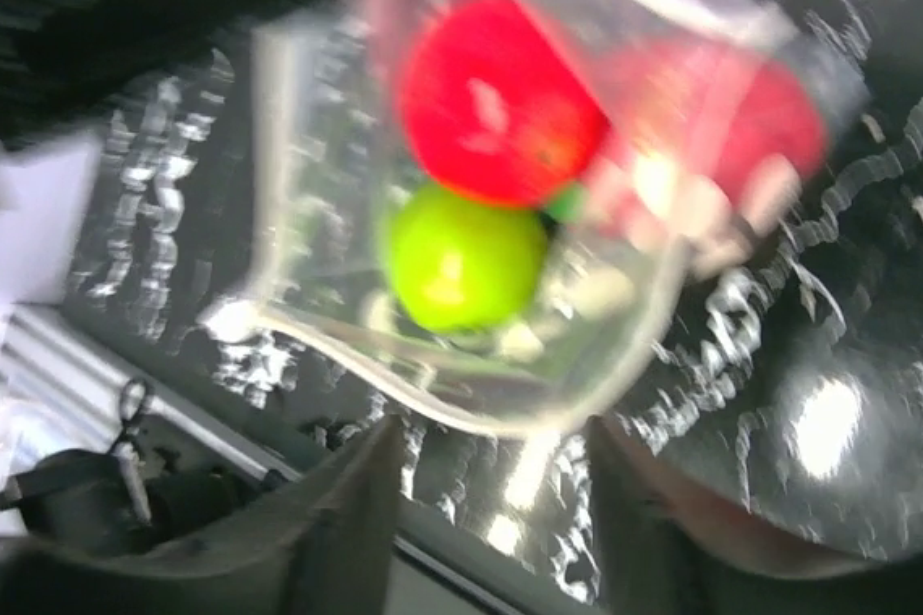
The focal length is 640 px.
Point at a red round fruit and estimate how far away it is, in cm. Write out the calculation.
Position in the image: (501, 123)
Endpoints: (427, 31), (555, 192)
Size in pixels = √((555 − 427)² + (192 − 31)²) = 206 px
Actual size ≈ 7.6 cm
Depth = focal length × actual size / size in pixels = 640 × 7.6 / 206 = 23.6 cm
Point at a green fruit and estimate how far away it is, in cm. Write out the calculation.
Position in the image: (465, 258)
Endpoints: (386, 244), (537, 286)
Size in pixels = √((537 − 386)² + (286 − 244)²) = 157 px
Actual size ≈ 7.6 cm
Depth = focal length × actual size / size in pixels = 640 × 7.6 / 157 = 31.0 cm
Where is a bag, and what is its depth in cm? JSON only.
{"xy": [616, 93], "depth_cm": 22.9}
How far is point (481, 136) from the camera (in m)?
0.235
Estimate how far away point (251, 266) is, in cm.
46.9
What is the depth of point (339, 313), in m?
0.435
